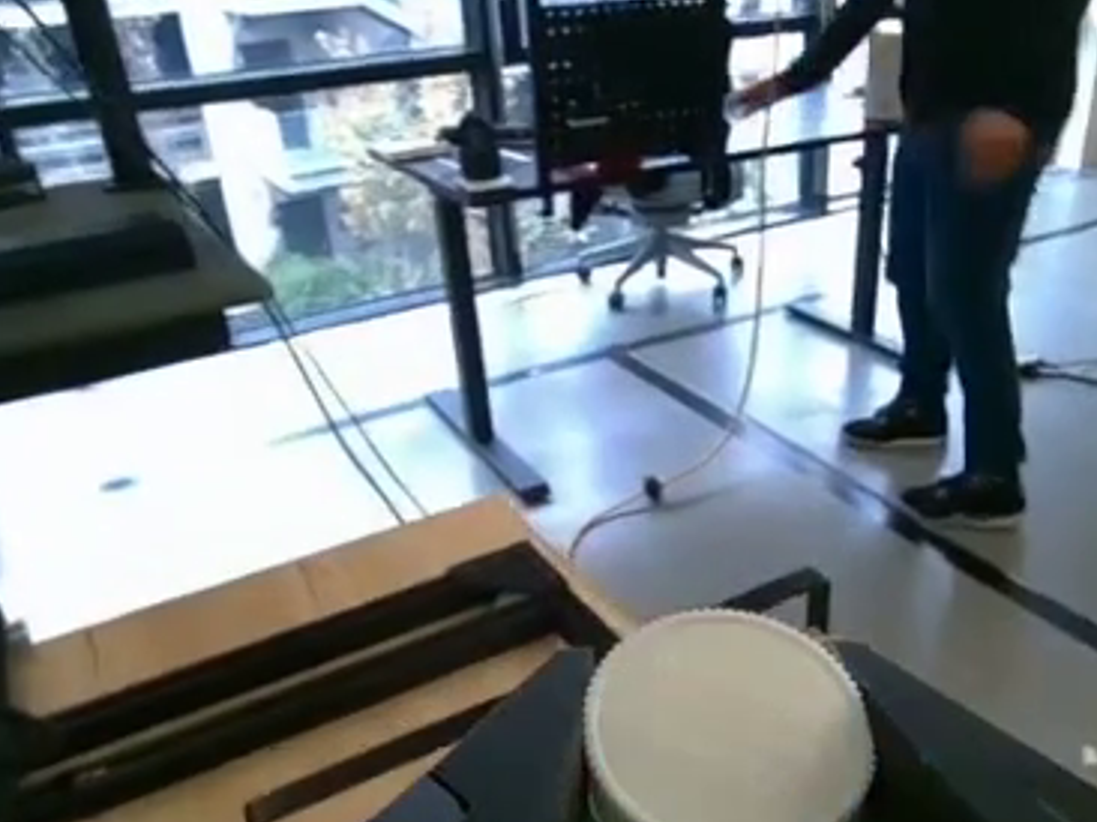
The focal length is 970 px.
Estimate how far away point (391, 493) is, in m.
2.445
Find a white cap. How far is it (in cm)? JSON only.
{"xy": [729, 733], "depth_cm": 8.4}
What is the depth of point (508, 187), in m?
2.033
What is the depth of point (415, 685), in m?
0.572
